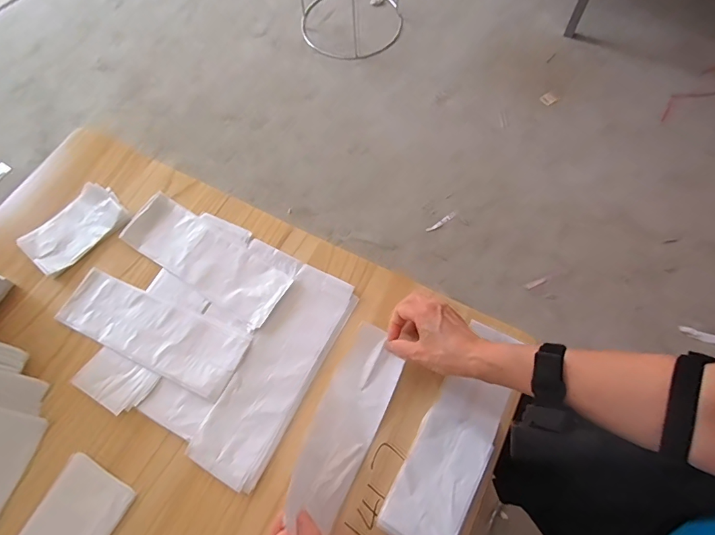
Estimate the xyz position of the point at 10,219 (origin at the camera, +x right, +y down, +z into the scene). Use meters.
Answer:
(-0.501, -0.070, 0.614)

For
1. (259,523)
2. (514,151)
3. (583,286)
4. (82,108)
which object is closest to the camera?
(259,523)

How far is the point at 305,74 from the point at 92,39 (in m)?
0.698

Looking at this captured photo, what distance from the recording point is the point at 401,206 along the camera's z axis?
1.145 m

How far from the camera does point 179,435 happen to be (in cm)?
48.1

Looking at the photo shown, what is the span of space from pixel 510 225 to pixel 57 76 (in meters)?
1.428

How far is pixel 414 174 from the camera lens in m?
1.137

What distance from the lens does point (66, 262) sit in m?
0.564

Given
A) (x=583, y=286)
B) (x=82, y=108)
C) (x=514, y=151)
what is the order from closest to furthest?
(x=583, y=286), (x=514, y=151), (x=82, y=108)

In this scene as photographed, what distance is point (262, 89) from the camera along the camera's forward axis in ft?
4.257

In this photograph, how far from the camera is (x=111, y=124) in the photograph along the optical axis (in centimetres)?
129.6

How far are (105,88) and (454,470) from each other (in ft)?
4.757

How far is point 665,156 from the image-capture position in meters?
1.126

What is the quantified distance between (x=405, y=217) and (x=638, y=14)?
3.030ft

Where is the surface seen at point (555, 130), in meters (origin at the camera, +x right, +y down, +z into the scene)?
(0.562, -0.390, 1.205)

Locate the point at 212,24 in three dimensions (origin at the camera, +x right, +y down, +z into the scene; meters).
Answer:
(-0.468, -0.782, 1.368)

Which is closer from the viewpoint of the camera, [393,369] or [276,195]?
[393,369]

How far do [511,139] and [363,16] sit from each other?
25.22 inches

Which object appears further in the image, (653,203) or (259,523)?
(653,203)

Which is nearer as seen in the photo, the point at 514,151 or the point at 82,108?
the point at 514,151

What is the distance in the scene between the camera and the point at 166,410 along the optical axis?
1.614 feet

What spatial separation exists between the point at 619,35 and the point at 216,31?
1238 millimetres

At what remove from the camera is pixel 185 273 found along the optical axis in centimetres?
56.1
